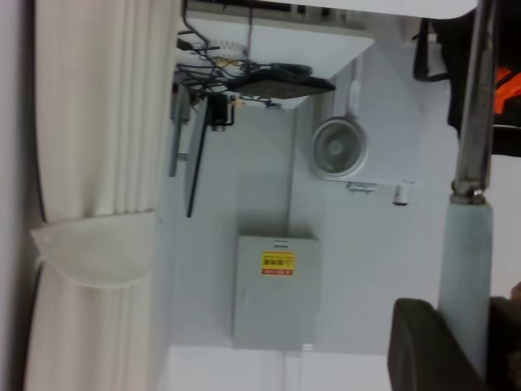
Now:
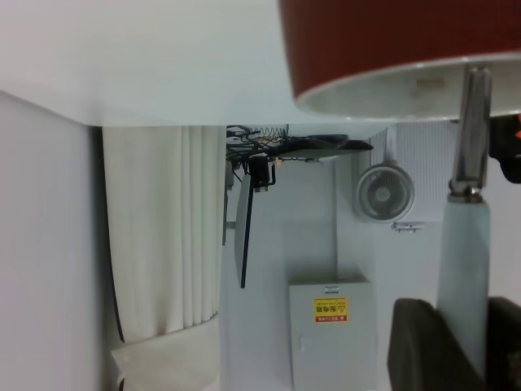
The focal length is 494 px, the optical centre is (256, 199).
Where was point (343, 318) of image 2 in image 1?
[289, 273]
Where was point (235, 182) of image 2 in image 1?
[191, 116]
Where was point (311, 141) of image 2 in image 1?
[273, 70]
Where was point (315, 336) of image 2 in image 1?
[260, 287]
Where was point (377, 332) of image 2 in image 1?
[320, 288]
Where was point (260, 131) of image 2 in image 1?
[219, 47]
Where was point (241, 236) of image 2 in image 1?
[191, 166]
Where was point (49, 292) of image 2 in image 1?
out of view
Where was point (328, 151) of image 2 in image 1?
[290, 87]
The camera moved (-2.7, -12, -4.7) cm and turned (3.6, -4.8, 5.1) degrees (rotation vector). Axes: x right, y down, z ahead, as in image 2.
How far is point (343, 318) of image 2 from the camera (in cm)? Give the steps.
Same point in image 1: (289, 273)
Lens distortion: small
Without the rotation = (289, 273) rotated by (-3.6, 4.8, -5.1) degrees = (339, 301)
Shift in y = 301 - 318 = -17 px
Pixels from centre = 301 - 199 = 102 px
Depth = (focal length × move down - pixels from centre × move ahead) / shift = (494 × (-12) - 102 × (-4.7)) / (-17) = (-5928 - (-479.4)) / (-17) = -5448.6 / (-17) = 320.5 cm
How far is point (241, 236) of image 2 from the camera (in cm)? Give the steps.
Same point in image 1: (191, 166)
Lens distortion: small
Without the rotation = (191, 166) rotated by (-3.6, 4.8, -5.1) degrees = (232, 201)
Shift in y = 201 - 236 = -35 px
Pixels from centre = 201 - 199 = 2 px
Depth = (focal length × move down - pixels from centre × move ahead) / shift = (494 × (-12) - 2 × (-4.7)) / (-35) = (-5928 - (-9.4)) / (-35) = -5918.6 / (-35) = 169.1 cm
